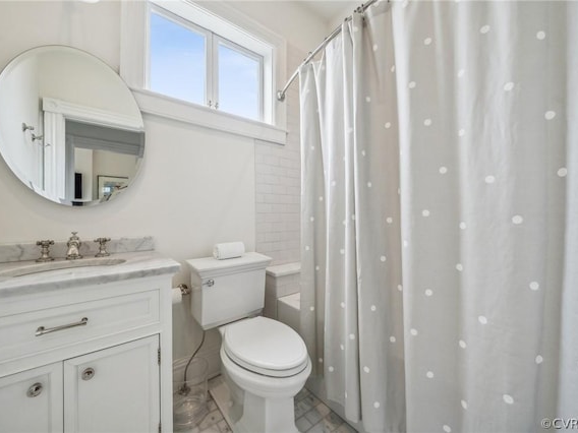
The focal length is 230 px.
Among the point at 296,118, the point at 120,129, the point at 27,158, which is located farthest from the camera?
the point at 296,118

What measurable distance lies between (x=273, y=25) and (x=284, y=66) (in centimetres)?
32

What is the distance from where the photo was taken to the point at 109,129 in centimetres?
120

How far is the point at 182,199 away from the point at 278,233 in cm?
79

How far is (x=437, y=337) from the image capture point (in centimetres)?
83

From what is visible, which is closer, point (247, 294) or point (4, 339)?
point (4, 339)

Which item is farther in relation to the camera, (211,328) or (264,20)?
(264,20)

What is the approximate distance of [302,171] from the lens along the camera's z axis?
1.37 metres

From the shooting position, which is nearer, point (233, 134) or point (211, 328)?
point (211, 328)

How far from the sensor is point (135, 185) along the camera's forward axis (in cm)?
128

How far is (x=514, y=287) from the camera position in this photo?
0.69 m

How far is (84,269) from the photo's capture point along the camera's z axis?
33.1 inches

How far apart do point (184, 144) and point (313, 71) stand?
2.96 ft

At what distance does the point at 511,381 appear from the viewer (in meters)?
0.70

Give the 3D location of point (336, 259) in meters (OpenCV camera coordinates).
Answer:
(0.24, 0.22, 1.17)

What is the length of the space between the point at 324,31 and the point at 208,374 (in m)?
3.10

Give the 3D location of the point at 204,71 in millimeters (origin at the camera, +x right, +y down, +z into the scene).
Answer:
(-628, -1062, 1653)

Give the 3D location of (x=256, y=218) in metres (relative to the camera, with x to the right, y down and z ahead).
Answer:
(-0.25, 0.01, 1.76)

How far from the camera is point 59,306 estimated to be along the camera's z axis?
73 cm

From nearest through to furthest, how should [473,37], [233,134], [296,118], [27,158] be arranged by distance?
[473,37] < [27,158] < [233,134] < [296,118]

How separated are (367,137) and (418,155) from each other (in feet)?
0.82

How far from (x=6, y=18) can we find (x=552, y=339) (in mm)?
2363

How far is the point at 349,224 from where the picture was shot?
105 centimetres
